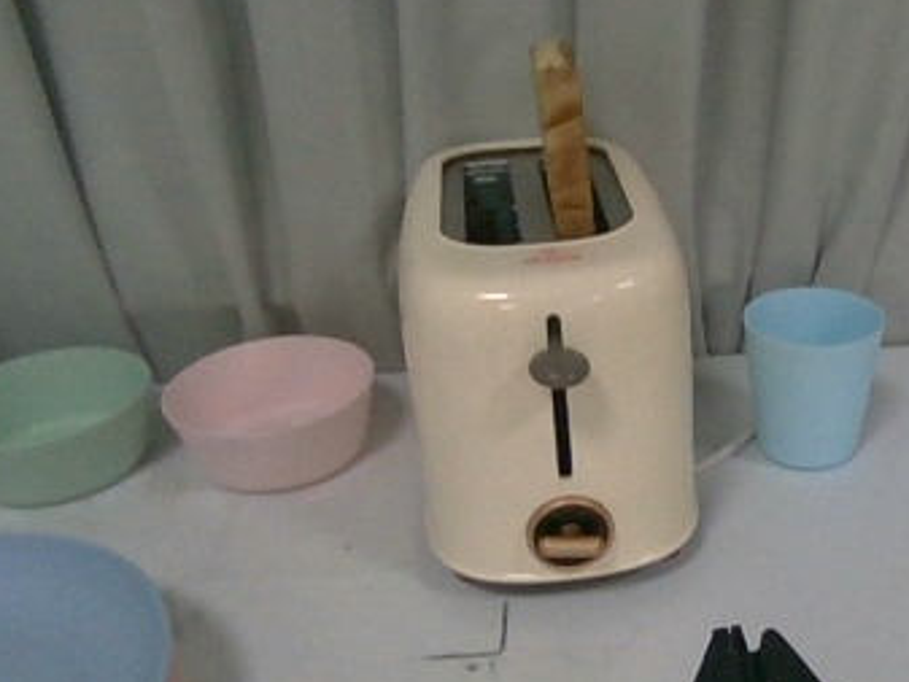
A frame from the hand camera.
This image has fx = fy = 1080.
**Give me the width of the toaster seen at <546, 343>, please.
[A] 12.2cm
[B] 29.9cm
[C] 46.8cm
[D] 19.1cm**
[A] 12.2cm

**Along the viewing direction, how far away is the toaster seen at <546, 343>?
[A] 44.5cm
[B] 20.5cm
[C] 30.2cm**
[A] 44.5cm

